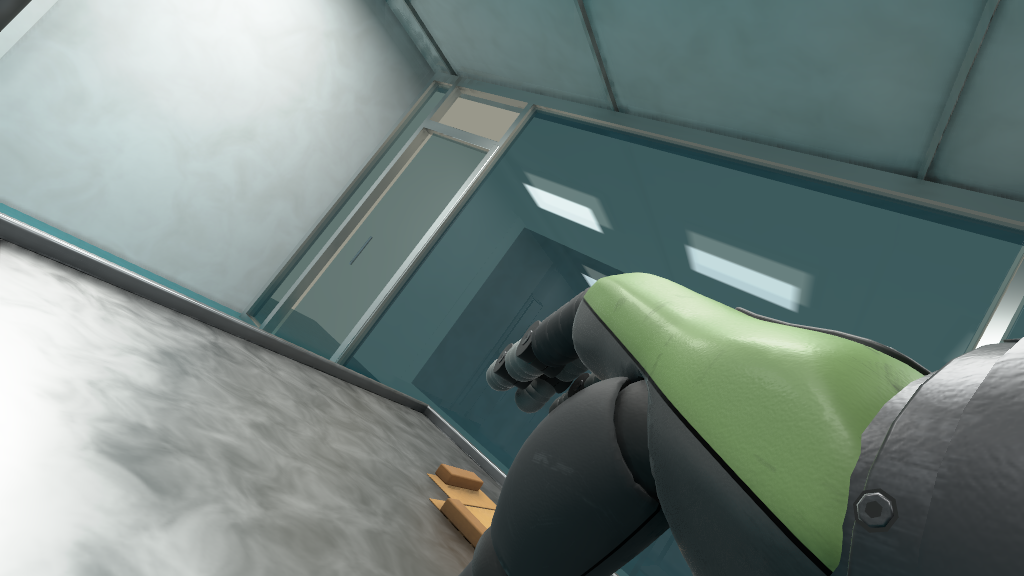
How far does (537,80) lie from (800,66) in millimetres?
2170

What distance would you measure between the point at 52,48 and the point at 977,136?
17.551 ft

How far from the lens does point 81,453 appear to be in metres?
0.320

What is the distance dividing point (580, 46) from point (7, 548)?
3.771m

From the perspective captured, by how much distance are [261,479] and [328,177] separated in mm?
4915

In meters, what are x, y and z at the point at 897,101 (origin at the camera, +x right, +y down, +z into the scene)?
(1.880, -0.909, 2.363)

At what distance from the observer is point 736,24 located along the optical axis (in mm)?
2541

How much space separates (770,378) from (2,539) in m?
0.345

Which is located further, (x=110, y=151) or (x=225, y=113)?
(x=225, y=113)

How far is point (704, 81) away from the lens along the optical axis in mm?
3012

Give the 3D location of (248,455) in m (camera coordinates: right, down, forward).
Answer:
(-0.250, 0.159, 0.460)

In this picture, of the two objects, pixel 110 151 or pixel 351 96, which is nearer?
pixel 110 151

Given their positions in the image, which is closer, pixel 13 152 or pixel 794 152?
pixel 794 152

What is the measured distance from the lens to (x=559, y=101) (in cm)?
409.9

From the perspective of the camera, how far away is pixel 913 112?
7.747 ft

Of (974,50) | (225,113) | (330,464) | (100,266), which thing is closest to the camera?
(330,464)

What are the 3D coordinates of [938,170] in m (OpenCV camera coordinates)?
(2.241, -0.617, 2.547)

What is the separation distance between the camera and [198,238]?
4.267 metres

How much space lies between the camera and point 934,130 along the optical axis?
2.374 metres

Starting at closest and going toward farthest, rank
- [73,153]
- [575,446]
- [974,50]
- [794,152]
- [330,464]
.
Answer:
1. [575,446]
2. [330,464]
3. [974,50]
4. [794,152]
5. [73,153]

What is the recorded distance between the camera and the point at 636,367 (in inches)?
3.68

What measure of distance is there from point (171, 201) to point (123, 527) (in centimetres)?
461.3

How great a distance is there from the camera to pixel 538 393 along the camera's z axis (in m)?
0.213
